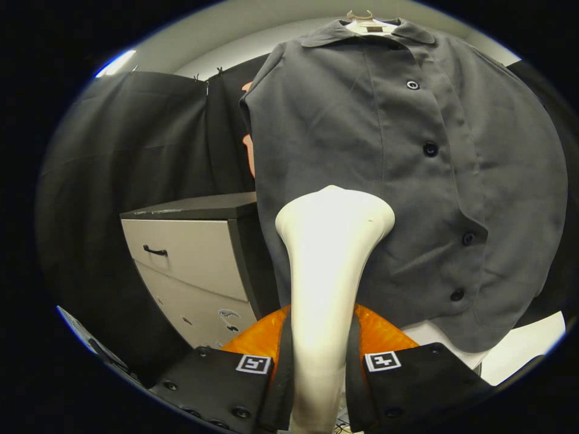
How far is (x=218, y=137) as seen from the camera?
3.694 ft

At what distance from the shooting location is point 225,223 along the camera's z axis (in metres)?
0.26

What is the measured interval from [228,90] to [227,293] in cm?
134.6

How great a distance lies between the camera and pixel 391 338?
73 mm

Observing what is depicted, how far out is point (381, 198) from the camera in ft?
0.60

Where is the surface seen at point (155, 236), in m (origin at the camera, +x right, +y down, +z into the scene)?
(-0.311, 0.046, 0.378)

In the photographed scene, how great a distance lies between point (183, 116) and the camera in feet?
3.14

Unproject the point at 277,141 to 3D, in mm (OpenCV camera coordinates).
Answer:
(-17, -103, 221)

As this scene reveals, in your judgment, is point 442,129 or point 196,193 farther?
point 196,193

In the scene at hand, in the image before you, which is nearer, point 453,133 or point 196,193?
point 453,133

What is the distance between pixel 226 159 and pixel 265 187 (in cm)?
106.8

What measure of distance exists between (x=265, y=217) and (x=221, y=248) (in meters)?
0.10

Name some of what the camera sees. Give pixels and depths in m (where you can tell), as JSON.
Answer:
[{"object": "hanger", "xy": [360, 15]}, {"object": "steamer", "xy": [327, 253], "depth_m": 0.117}]

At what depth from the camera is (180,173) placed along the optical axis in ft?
3.28

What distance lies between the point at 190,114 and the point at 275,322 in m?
1.38

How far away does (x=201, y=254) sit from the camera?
1.003ft

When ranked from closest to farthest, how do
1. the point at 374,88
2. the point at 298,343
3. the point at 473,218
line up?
the point at 298,343
the point at 473,218
the point at 374,88

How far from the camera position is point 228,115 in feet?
3.49
